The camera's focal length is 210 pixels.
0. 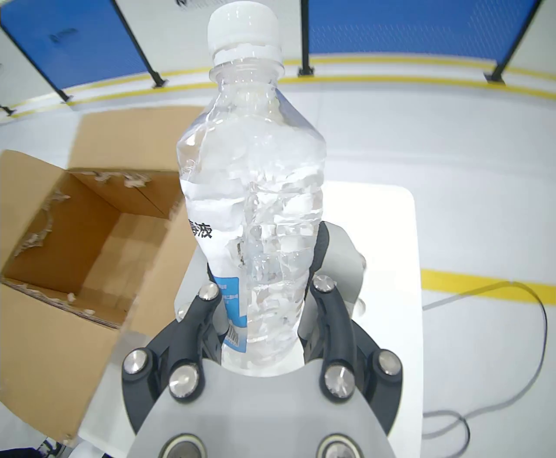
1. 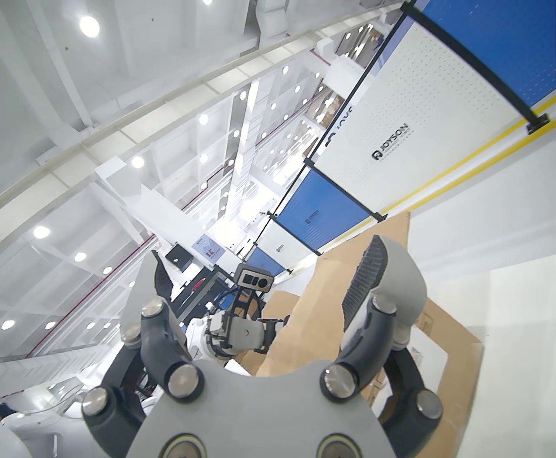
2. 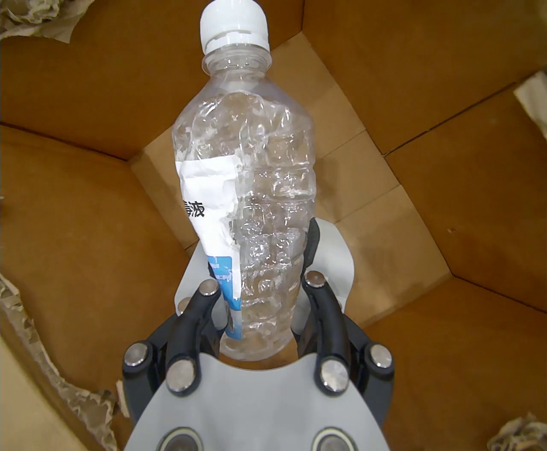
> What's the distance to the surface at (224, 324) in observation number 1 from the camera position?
Along the camera's viewing axis, the surface at (224, 324) in observation number 1 is 12.4 in out.
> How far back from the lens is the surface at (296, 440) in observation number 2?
Along the camera's viewing axis, the surface at (296, 440) in observation number 2 is 2.0 in out.
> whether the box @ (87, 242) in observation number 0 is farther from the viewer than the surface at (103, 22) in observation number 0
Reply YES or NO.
NO
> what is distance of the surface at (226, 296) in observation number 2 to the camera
The camera is separated from the surface at (226, 296) in observation number 2 by 3.6 in.
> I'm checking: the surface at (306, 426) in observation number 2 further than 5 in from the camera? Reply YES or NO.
NO
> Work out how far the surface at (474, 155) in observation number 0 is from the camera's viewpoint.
In camera coordinates, the surface at (474, 155) in observation number 0 has a depth of 45.1 in.
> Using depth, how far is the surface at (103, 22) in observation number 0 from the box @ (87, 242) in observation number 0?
As the crow flies, the surface at (103, 22) in observation number 0 to the box @ (87, 242) in observation number 0 is 76.9 in.
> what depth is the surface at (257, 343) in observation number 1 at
Looking through the camera, the surface at (257, 343) in observation number 1 is about 12.5 in away.
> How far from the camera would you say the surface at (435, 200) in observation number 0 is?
The surface at (435, 200) in observation number 0 sits 40.9 in from the camera.
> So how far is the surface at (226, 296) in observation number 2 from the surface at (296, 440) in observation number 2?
The direct distance between the surface at (226, 296) in observation number 2 and the surface at (296, 440) in observation number 2 works out to 2.1 in.
